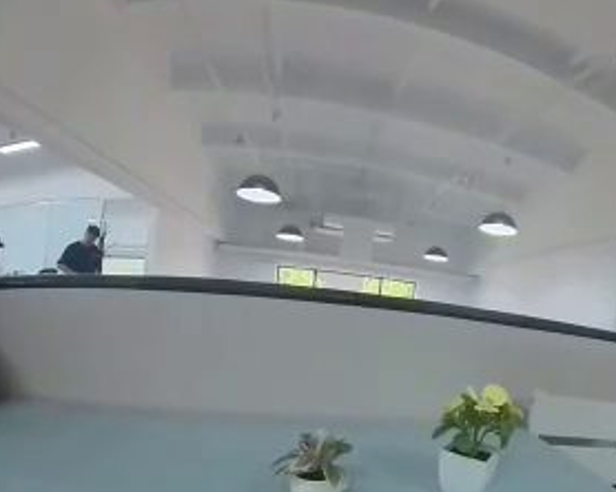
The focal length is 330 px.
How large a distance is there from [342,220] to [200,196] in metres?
2.19

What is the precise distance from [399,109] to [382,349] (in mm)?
4013

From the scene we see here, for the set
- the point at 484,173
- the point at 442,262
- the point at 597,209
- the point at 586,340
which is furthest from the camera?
the point at 442,262

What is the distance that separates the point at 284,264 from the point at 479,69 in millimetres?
3971

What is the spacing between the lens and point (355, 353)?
0.66 meters

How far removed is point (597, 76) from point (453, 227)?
334.6cm

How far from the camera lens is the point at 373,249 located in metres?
5.71

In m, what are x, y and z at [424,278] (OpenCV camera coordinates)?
(1.869, 0.468, 5.405)

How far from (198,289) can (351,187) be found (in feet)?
17.00

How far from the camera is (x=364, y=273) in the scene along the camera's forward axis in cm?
563.7

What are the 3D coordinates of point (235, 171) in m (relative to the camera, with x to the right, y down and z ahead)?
(-1.117, -1.147, 5.769)

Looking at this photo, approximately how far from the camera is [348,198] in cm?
589.4

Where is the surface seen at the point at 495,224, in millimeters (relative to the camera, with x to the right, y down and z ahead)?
(2284, -399, 3941)

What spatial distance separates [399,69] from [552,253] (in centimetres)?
307.1

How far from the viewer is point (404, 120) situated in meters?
4.21

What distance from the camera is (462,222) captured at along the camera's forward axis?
5433 millimetres

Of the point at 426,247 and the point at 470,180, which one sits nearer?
the point at 470,180

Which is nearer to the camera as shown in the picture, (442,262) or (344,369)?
(344,369)

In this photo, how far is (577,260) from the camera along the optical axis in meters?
3.51

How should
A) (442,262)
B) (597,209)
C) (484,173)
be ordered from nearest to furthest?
(597,209), (484,173), (442,262)

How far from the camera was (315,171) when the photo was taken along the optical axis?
549.8 centimetres

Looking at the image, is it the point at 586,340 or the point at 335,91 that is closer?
the point at 586,340

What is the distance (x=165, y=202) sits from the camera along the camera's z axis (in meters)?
4.84
